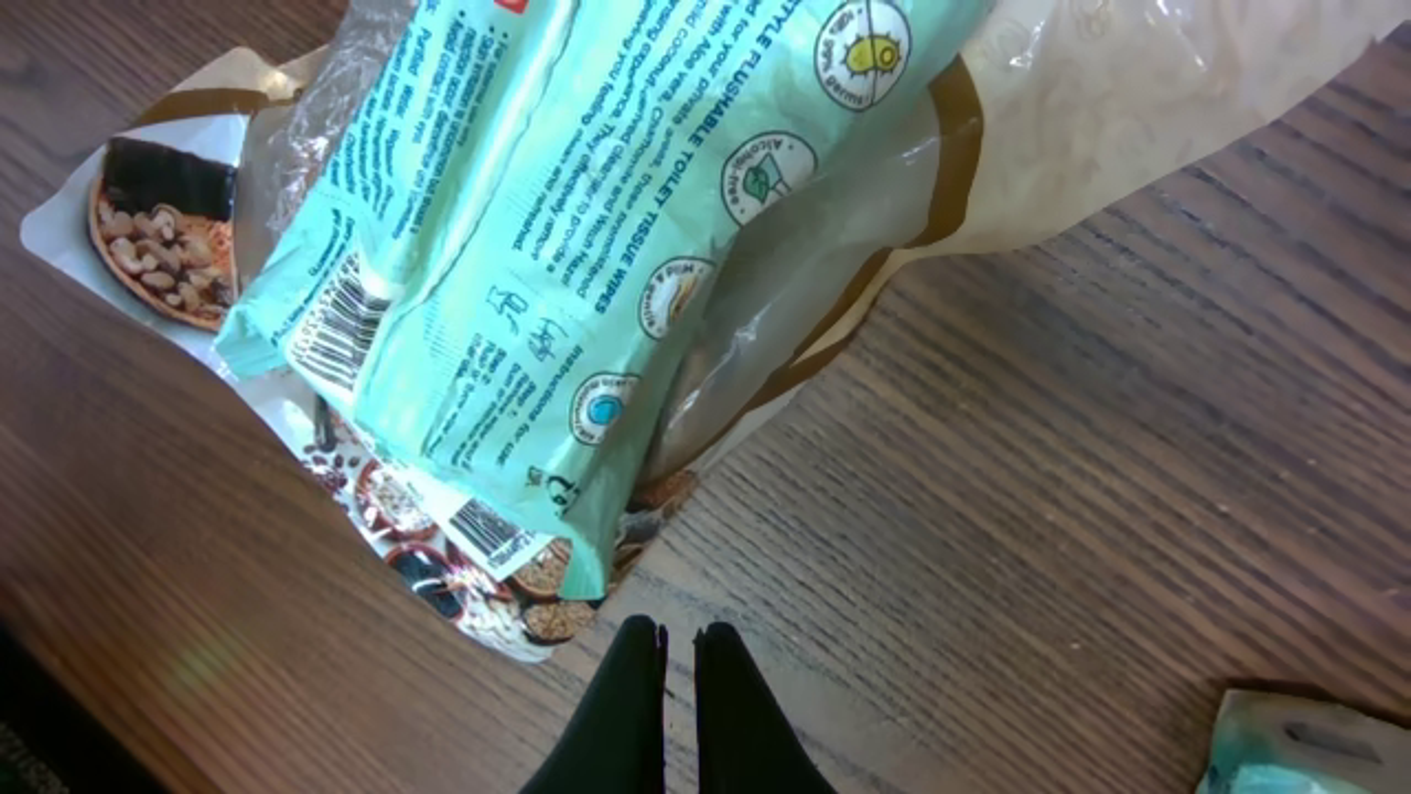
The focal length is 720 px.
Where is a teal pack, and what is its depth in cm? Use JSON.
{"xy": [580, 133], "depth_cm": 9.8}
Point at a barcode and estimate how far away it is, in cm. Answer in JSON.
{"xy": [345, 318], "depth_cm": 11.6}
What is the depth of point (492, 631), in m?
0.173
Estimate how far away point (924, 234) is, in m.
0.118
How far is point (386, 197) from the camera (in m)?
0.105
